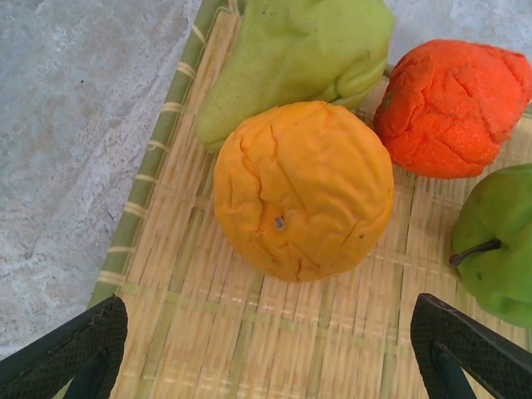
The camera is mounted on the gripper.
Please say which is closer to the gripper's fingertips: the green apple located at (503, 241) or the orange fruit located at (303, 189).
Answer:
the orange fruit
In the image, does the green apple located at (503, 241) appear up or down from the yellow-green fruit located at (291, 58)?
Answer:
down
In the camera's frame, what displacement brings the green apple located at (503, 241) to where the red-orange fruit located at (453, 108) is? Give left/right, up/down and forward/back. I need it in cm.
Answer:
1.9 centimetres left, 5.1 centimetres up, 0.0 centimetres back
